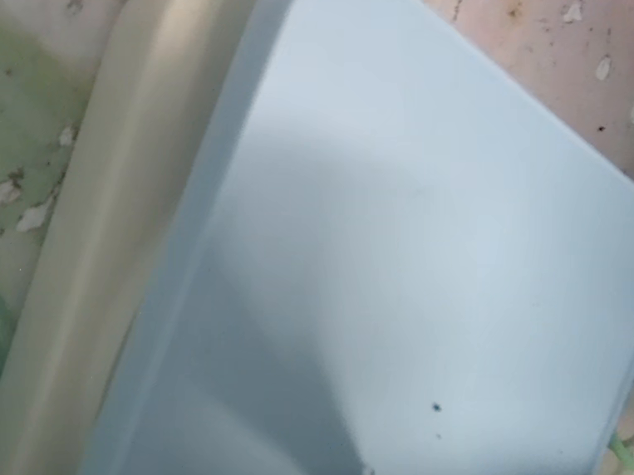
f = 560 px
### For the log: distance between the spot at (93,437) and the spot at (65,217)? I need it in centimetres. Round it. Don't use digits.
three centimetres

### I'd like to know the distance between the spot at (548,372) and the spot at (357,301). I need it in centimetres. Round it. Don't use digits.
six centimetres

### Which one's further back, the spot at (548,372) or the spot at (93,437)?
the spot at (548,372)

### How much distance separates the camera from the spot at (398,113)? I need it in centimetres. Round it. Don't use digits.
nine centimetres

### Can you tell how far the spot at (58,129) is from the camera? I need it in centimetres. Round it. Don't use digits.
eight centimetres

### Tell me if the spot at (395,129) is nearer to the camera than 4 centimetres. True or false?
false

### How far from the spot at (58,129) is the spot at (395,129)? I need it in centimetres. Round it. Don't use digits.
five centimetres

